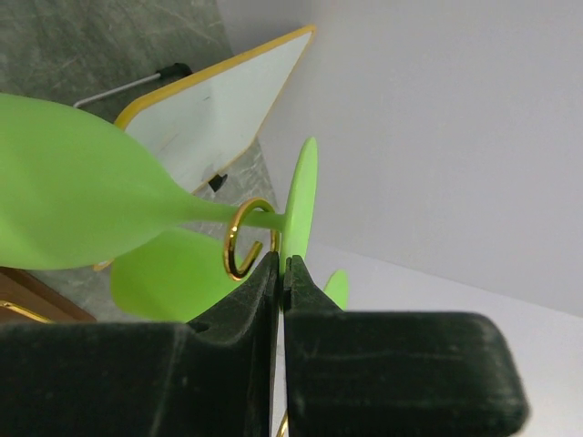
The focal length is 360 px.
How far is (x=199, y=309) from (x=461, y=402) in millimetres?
243

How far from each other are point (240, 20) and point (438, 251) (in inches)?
19.04

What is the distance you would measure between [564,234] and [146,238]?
21.58 inches

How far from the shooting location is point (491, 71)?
377 mm

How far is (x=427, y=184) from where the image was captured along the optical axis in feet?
1.749

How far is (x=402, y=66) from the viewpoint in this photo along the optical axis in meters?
0.413

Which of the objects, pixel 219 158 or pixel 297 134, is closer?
pixel 219 158

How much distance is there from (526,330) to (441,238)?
210 mm

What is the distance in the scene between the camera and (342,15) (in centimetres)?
39.5

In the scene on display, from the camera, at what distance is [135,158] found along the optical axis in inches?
6.14

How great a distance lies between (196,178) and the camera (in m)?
0.422

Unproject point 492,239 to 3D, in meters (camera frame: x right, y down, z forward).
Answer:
(0.304, 0.038, 0.557)

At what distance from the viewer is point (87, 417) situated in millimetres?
29

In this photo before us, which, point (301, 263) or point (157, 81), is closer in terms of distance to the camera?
point (301, 263)

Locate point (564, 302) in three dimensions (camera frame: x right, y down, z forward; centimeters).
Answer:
(44.1, 14.4, 58.7)

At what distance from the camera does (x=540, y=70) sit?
357 mm

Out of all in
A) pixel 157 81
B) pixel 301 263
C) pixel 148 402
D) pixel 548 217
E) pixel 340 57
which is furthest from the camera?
pixel 548 217

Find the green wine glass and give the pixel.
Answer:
(77, 191)
